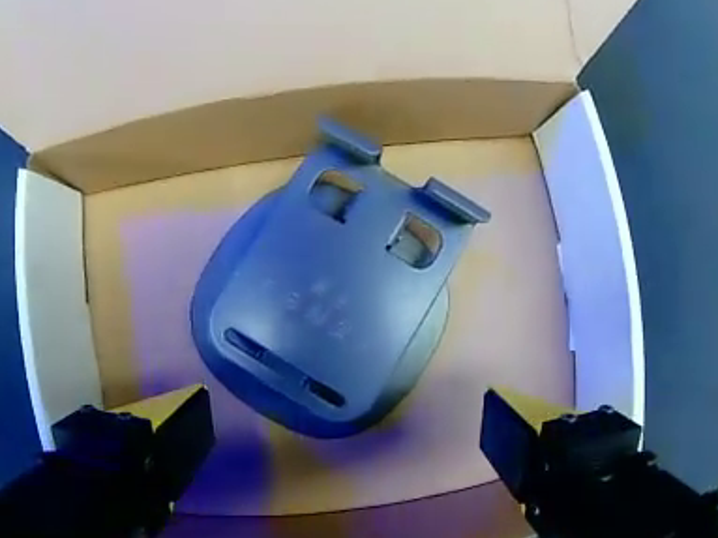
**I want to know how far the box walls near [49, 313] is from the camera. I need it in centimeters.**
10.9 centimeters

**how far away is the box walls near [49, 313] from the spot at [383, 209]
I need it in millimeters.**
122 millimeters

